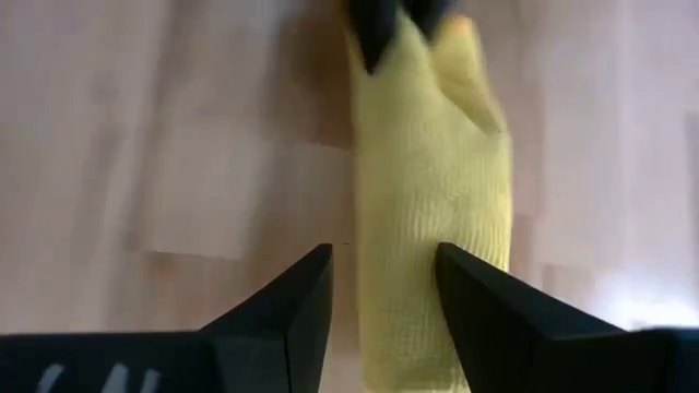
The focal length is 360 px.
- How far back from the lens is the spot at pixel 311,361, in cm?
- 7.6cm
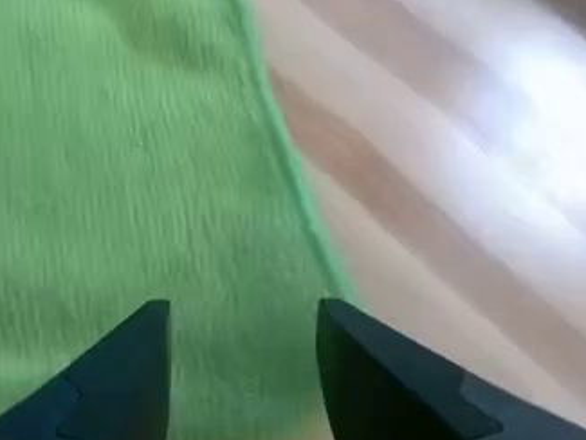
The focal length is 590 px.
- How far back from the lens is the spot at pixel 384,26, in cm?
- 19.2cm
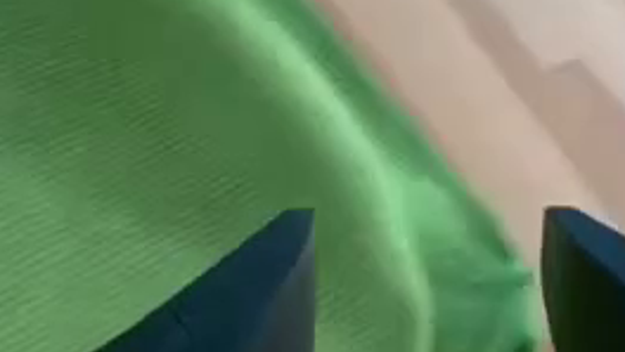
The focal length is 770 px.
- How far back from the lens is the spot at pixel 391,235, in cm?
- 17.2cm
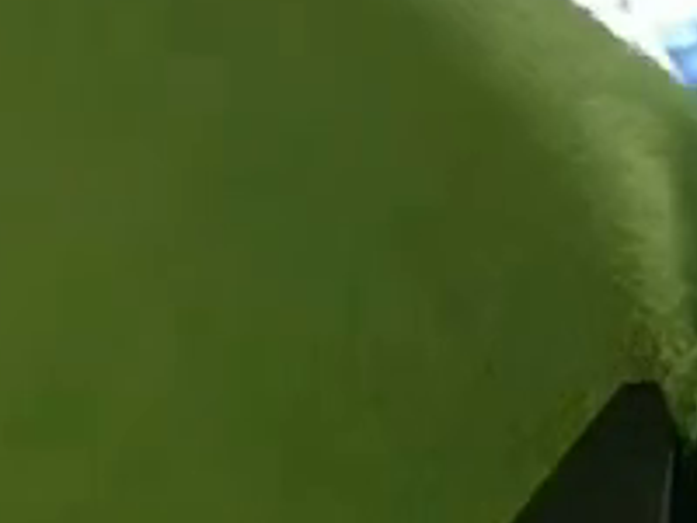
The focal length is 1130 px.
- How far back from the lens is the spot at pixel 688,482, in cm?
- 8.5cm
